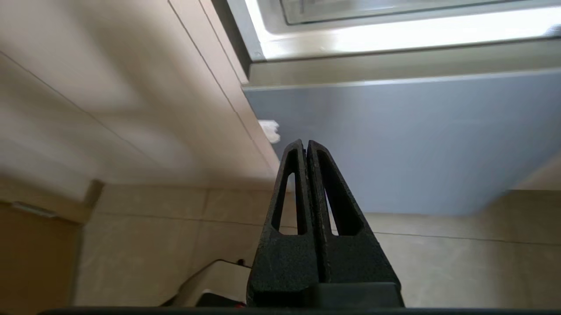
the spot at [450, 21] camera distance:
16.7 inches
the spot at [371, 213] camera distance:
44.0 inches
the spot at [86, 18] camera distance:
19.6 inches
the spot at [194, 75] camera distance:
24.3 inches
the spot at [175, 66] camera distance:
23.3 inches
the spot at [438, 246] camera distance:
41.6 inches
Euclidean distance the spot at [393, 248] to the spot at [194, 75]:
36.8 inches
